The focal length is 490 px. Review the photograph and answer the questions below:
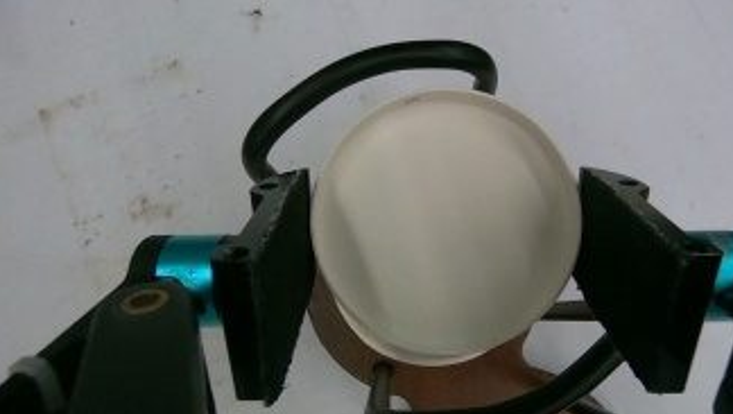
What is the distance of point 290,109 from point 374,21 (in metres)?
0.174

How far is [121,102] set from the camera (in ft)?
0.864

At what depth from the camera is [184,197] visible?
0.249 meters

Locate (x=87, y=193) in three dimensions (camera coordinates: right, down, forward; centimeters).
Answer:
(-13.7, -0.6, 25.3)

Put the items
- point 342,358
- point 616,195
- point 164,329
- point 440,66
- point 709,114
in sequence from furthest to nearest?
point 709,114
point 342,358
point 440,66
point 616,195
point 164,329

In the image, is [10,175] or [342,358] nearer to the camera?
[342,358]

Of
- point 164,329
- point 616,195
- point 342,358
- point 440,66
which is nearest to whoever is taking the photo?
point 164,329

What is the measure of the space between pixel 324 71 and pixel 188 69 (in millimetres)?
182

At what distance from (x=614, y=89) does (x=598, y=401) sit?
15.6 centimetres

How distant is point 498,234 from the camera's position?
94mm

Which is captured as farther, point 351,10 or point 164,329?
point 351,10

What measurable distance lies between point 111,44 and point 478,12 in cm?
19.3

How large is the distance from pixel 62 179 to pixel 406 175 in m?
0.223

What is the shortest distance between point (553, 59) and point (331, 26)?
0.118 m

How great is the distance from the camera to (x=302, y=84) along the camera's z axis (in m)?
0.111

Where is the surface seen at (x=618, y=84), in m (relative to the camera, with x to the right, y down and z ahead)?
(0.131, -0.063, 0.248)

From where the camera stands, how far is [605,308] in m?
0.090

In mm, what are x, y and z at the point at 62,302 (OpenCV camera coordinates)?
(-143, 45, 241)

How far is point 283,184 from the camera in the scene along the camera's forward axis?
0.322 ft

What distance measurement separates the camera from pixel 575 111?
0.246 m

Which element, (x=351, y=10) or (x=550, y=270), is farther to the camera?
(x=351, y=10)

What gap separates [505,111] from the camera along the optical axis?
0.096 meters

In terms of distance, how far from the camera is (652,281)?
0.246ft
